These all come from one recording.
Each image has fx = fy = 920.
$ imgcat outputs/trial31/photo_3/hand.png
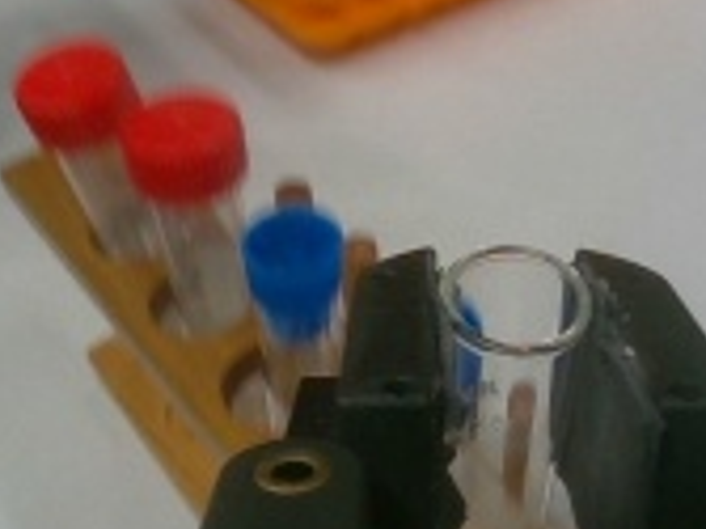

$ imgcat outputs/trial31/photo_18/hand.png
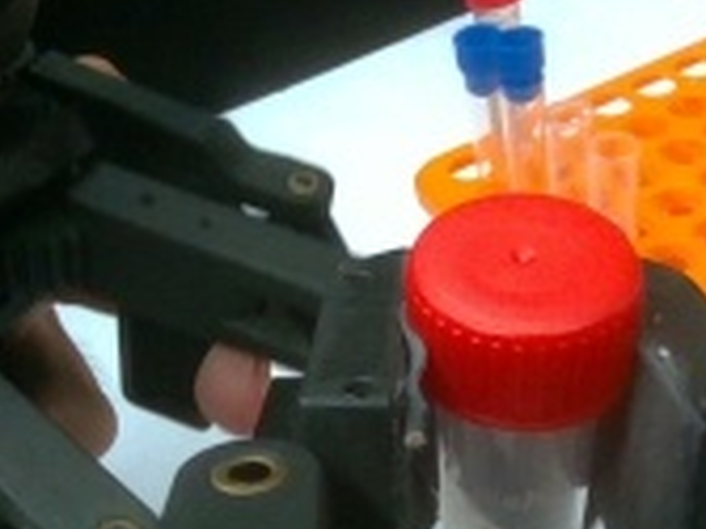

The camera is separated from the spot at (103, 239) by 0.134 m.
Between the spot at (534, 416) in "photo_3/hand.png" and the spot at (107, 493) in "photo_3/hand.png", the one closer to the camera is the spot at (534, 416) in "photo_3/hand.png".
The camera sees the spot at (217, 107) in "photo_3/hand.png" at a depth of 0.160 m.
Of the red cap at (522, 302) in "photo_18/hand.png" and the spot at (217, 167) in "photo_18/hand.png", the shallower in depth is the red cap at (522, 302) in "photo_18/hand.png".
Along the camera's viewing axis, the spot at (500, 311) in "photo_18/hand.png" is 0.083 m out.
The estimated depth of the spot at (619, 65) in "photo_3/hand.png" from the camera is 0.387 m.
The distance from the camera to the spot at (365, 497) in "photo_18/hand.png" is 0.074 m.
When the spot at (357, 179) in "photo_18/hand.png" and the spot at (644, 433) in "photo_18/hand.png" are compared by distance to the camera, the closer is the spot at (644, 433) in "photo_18/hand.png".
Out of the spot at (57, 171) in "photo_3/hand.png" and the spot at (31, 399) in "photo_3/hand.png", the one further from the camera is the spot at (31, 399) in "photo_3/hand.png".
